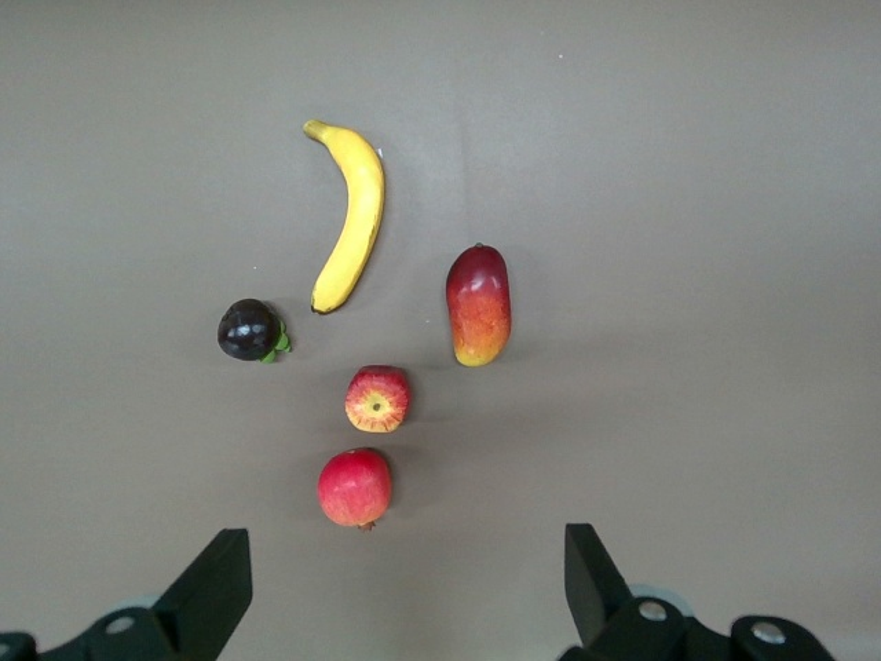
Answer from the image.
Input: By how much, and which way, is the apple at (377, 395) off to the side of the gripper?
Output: left by 5.6 cm
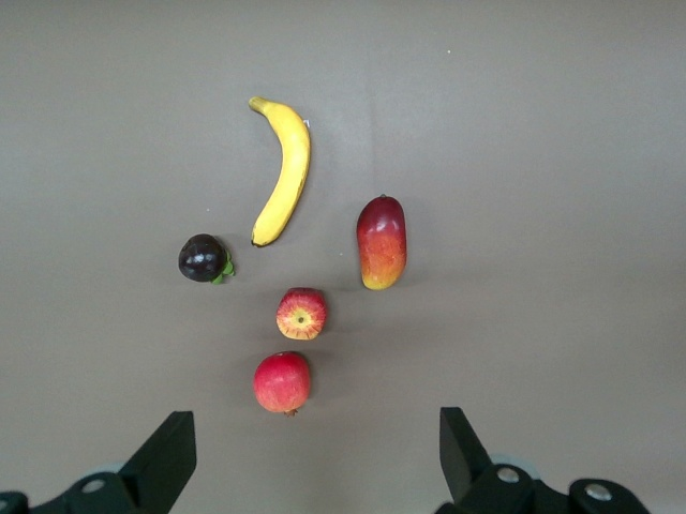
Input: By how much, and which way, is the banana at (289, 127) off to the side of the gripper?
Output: left by 5.9 cm
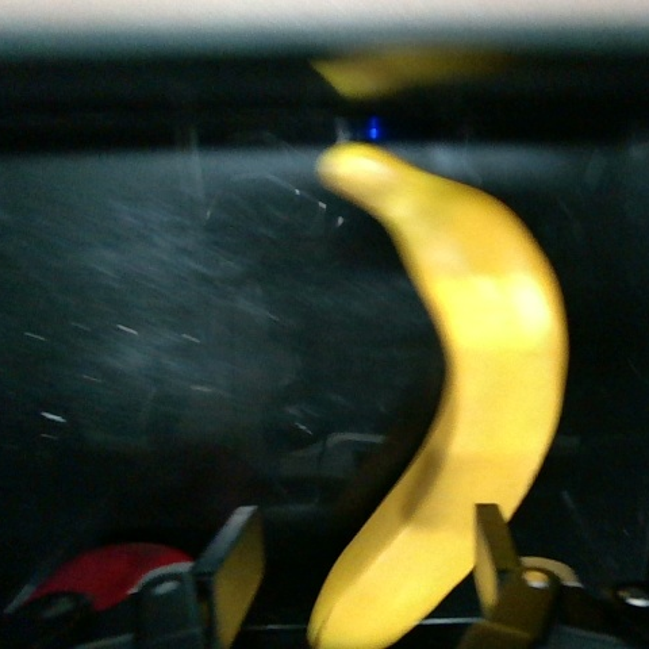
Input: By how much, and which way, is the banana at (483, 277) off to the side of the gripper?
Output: right by 3.4 cm
